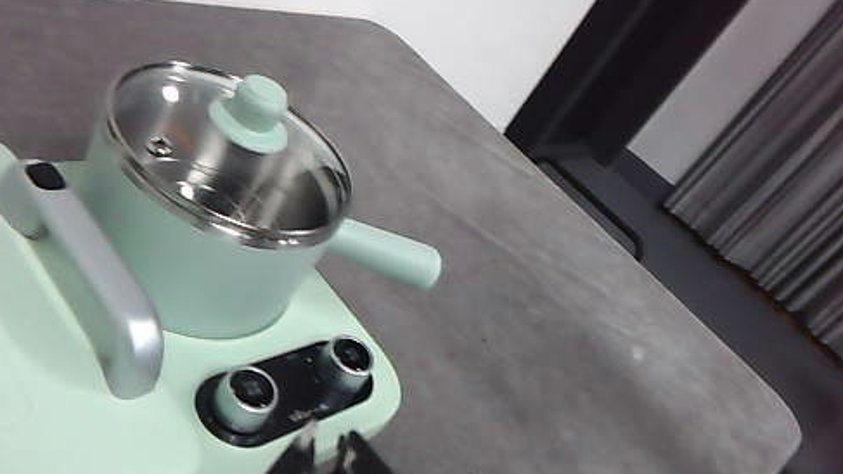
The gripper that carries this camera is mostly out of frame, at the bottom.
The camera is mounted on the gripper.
### How far does the hand have to reach forward to get level with the small steamer at pixel (215, 225) (cm)?
28.9

### need to line the fingers up with the small steamer at pixel (215, 225), which way, left or right?
left

